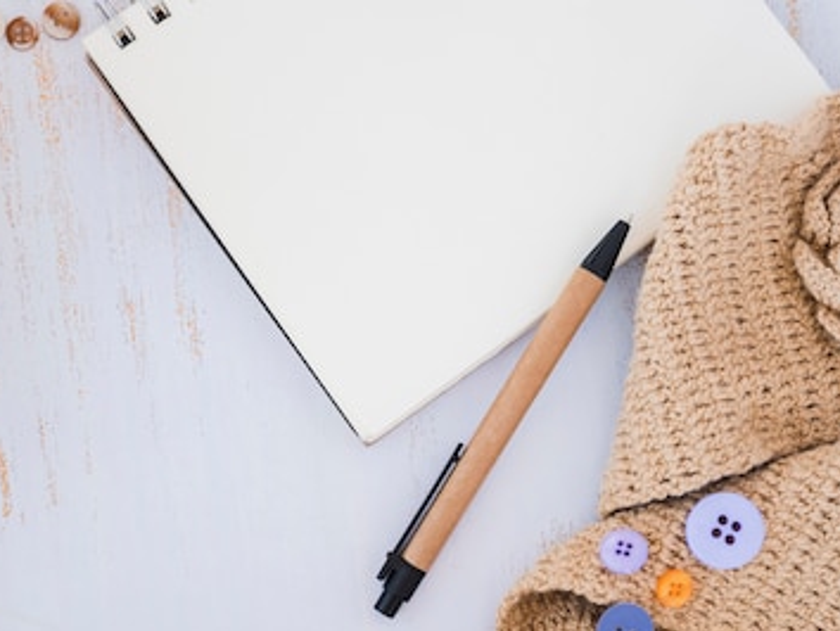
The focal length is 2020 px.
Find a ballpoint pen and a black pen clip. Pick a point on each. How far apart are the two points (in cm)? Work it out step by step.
Ballpoint pen: at (494, 425), depth ≈ 61.7 cm
Black pen clip: at (421, 515), depth ≈ 62.4 cm
Gap in the image plane ≈ 3.5 cm
Depth gap = 62.4 − 61.7 = 0.7 cm
Straight-line distance = √(gap in the image plane² + depth gap²) = √(3.5² + 0.7²) = 3.6 cm
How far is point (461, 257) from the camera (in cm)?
62.3
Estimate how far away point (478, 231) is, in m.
0.62
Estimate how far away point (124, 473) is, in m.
0.63
